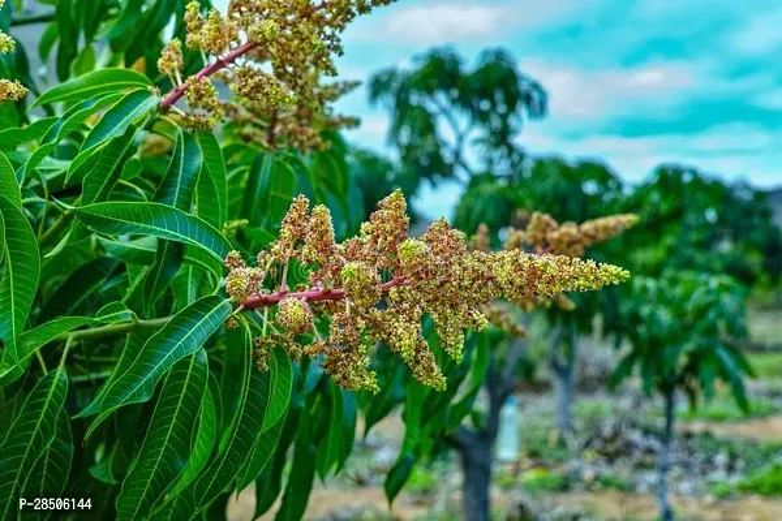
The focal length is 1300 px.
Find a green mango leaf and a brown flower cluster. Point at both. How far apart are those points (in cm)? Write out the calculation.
Green mango leaf: at (154, 224), depth: about 109.8 cm
Brown flower cluster: at (386, 289), depth: about 107.1 cm
Difference across the image: about 20.4 cm
Depth difference = 109.8 - 107.1 = 2.7 cm
Total distance = sqrt(difference across the image^2 + depth difference^2) = sqrt(20.4^2 + 2.7^2) = 20.6 cm
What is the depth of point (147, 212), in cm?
109.9
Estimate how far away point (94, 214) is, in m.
1.096
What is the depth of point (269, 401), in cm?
110.5
